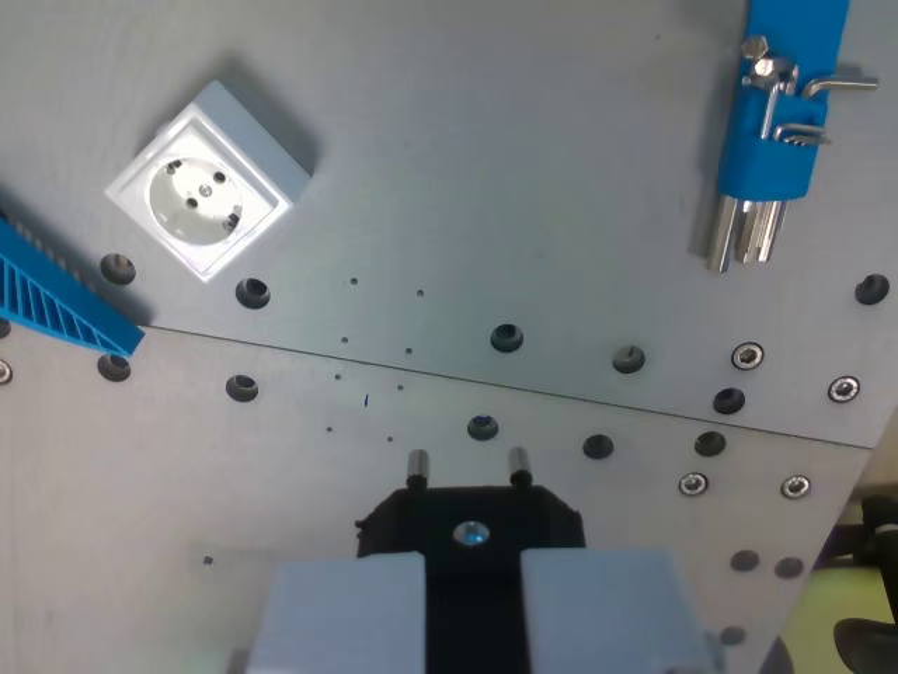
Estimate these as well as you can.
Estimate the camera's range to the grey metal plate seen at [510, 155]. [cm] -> 42.4 cm
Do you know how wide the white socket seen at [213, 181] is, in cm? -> 7.1 cm
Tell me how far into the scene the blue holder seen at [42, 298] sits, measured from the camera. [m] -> 0.424 m
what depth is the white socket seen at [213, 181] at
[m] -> 0.396 m
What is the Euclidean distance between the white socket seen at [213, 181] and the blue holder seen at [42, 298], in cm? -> 10.8 cm
